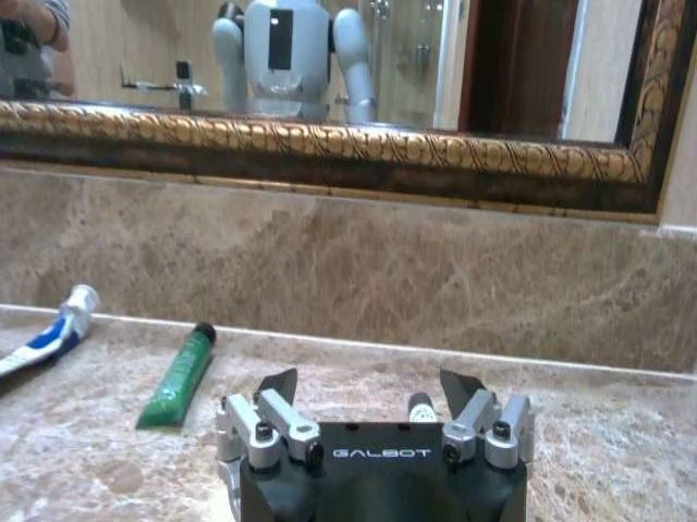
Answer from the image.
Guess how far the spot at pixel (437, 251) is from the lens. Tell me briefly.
Depth: 38.1 cm.
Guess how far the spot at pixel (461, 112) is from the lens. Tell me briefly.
Depth: 136.7 cm.
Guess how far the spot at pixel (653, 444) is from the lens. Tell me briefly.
Depth: 29.6 cm.
